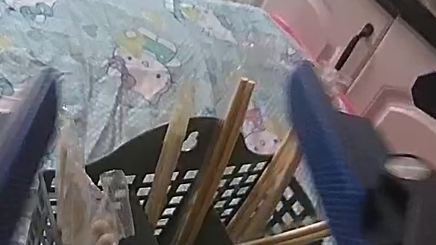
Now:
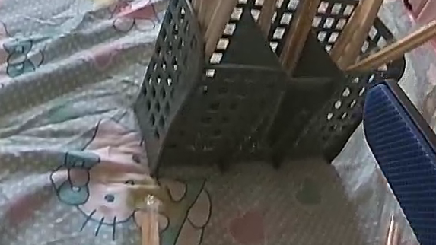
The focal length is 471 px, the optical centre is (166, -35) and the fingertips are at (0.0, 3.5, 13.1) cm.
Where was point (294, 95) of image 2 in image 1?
out of view
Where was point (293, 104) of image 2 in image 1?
out of view
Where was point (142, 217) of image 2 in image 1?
out of view
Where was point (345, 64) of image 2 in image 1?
[252, 237]
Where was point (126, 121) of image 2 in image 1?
out of view
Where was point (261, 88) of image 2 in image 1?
out of view
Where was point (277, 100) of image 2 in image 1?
out of view
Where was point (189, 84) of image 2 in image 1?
out of view
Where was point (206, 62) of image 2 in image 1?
out of view
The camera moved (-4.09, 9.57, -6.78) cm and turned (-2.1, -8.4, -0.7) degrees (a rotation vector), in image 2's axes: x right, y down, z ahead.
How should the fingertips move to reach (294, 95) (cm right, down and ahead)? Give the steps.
Match in image 1: out of view, so can't triangulate
Depth ≈ 30.2 cm
Right of the camera ≈ 8.7 cm
Down from the camera ≈ 8.8 cm
Offset = (right, down, depth) − fingertips = (8.7, 8.8, 30.2) − (0.0, 3.5, 13.1) = (8.7, 5.3, 17.1) cm
Would the fingertips close on that exact spot? no
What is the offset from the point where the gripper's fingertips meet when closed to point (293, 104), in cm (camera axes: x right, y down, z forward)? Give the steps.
Match in image 1: out of view, so can't triangulate
Depth ≈ 30.9 cm
Right of the camera ≈ 8.8 cm
Down from the camera ≈ 9.7 cm
Offset = (right, down, depth) − fingertips = (8.8, 9.7, 30.9) − (0.0, 3.5, 13.1) = (8.8, 6.2, 17.8) cm
Would the fingertips close on that exact spot? no
